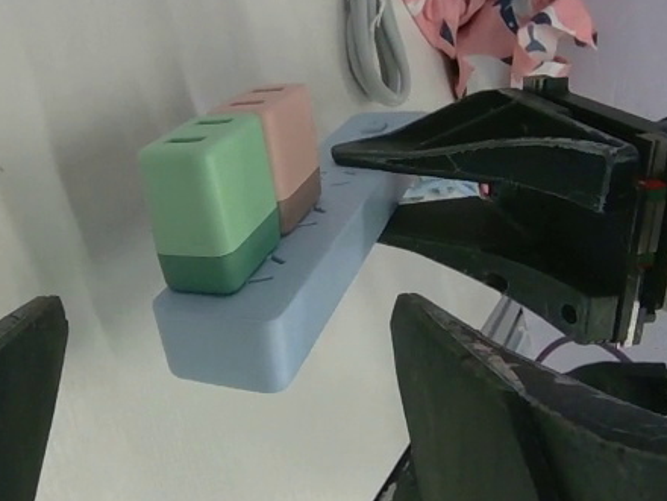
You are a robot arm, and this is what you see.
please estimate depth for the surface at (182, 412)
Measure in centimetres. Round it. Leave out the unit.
25

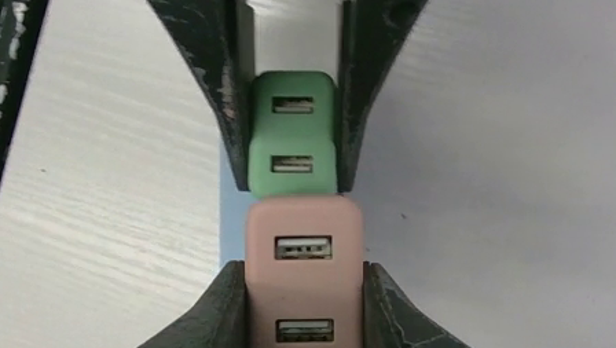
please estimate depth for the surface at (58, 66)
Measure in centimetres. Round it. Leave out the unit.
26

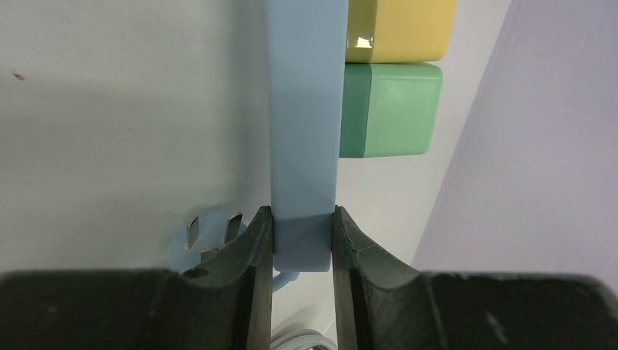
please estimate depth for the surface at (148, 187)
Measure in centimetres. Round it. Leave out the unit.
13

